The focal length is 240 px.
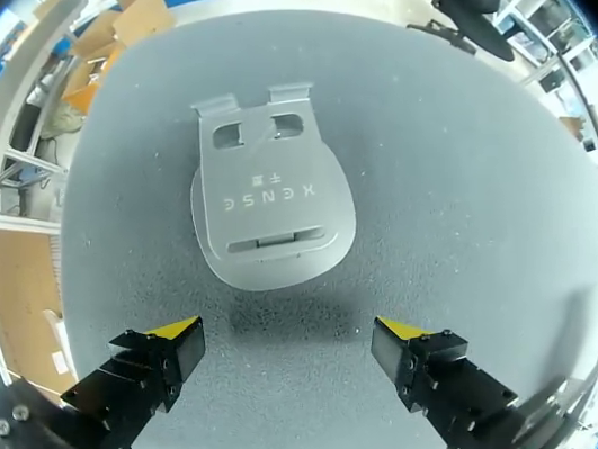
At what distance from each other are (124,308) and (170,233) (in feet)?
0.20

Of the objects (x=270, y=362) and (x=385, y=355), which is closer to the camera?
(x=385, y=355)

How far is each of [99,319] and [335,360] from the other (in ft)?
0.52

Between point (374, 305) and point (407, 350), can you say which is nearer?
point (407, 350)

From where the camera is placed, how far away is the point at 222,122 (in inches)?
4.27

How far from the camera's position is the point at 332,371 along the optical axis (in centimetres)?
11.6

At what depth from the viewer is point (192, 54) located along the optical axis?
0.14 meters

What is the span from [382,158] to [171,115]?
0.449ft

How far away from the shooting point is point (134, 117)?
0.13 meters

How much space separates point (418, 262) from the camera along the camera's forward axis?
0.414 ft

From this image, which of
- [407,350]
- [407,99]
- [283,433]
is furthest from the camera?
[407,99]

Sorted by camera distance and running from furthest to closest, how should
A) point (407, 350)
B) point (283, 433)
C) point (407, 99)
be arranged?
point (407, 99)
point (283, 433)
point (407, 350)

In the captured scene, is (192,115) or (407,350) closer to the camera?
(407,350)

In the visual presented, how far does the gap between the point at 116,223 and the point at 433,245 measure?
198 mm

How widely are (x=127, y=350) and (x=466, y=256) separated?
18.6cm

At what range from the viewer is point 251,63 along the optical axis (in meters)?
0.14

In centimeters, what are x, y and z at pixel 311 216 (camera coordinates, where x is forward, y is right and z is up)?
(10.4, 0.5, 0.3)

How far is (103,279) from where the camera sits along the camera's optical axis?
114 mm

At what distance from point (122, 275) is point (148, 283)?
0.02 metres

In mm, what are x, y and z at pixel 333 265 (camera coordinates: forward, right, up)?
(122, 18, -21)

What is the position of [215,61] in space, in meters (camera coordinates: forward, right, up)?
(0.136, -0.059, 0.122)

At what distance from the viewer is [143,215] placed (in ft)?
0.40

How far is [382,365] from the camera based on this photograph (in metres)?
0.09
